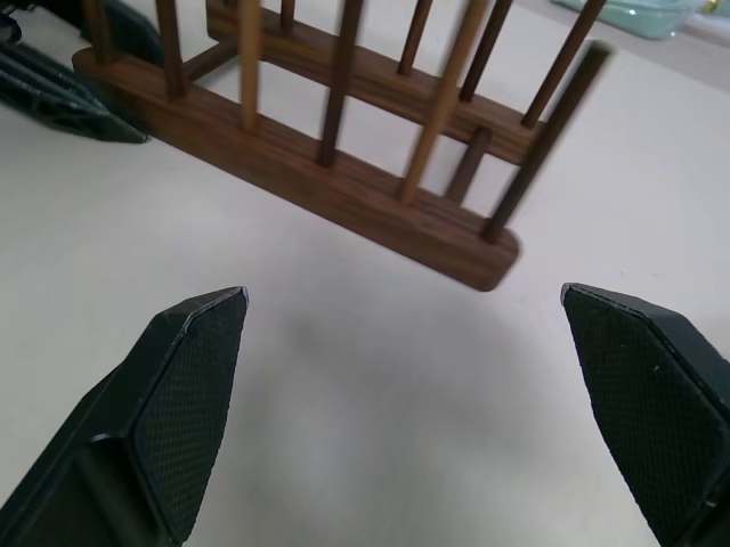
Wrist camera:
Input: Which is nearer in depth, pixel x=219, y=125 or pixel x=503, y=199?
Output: pixel x=503, y=199
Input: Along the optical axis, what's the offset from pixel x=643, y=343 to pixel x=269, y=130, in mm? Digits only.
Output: 114
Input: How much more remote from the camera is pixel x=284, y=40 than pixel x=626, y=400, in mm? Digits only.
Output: 170
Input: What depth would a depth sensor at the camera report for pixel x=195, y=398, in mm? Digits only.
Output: 73
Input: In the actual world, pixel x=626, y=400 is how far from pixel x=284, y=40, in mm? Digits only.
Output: 244
